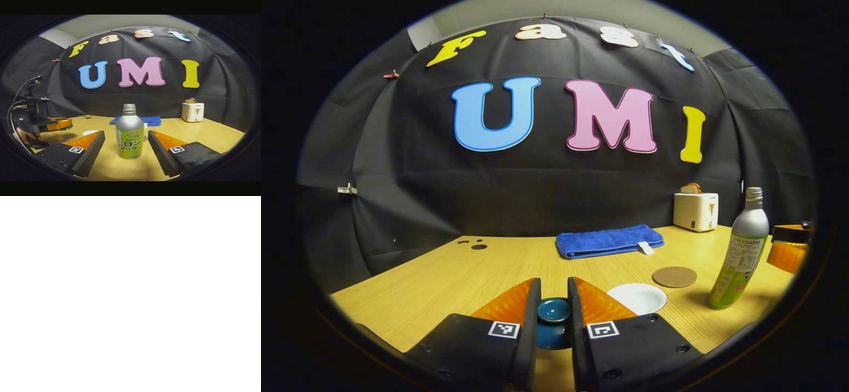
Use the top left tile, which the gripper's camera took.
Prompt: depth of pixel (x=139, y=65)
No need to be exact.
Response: 64 cm

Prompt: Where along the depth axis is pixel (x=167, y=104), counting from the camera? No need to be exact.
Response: 65 cm

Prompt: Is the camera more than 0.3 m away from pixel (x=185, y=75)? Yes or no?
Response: yes

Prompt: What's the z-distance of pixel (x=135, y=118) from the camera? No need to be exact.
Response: 17 cm

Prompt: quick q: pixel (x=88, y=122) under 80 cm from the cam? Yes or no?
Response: yes

